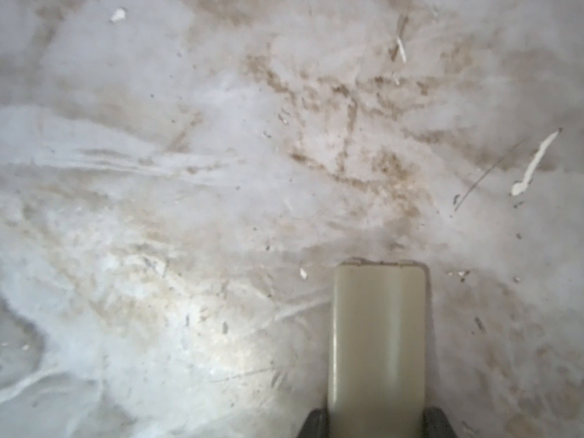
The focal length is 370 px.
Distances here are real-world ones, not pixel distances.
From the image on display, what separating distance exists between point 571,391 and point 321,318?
0.068m

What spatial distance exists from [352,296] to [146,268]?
5.4cm

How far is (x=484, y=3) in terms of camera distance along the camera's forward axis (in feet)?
0.277

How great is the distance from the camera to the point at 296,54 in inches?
3.78

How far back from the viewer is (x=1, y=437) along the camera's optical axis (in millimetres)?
119

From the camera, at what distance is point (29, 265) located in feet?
0.375

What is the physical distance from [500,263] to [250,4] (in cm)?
8.9

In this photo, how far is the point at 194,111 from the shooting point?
10.3 cm

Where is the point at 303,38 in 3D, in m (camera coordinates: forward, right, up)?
(0.095, 0.004, 0.043)

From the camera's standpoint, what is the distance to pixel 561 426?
84 mm

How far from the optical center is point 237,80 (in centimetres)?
10.0

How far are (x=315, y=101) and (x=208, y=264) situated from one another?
0.048 meters

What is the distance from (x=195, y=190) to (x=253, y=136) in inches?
0.78

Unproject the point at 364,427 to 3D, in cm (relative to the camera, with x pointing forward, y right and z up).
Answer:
(8.8, 1.8, -4.7)

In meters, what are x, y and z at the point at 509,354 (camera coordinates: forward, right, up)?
(0.087, 0.056, -0.033)

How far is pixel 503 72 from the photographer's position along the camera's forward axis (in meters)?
0.084

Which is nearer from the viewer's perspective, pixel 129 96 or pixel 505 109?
pixel 505 109

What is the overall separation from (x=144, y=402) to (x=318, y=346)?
48mm

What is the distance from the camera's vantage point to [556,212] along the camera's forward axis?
0.270 feet

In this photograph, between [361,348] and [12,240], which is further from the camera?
[12,240]
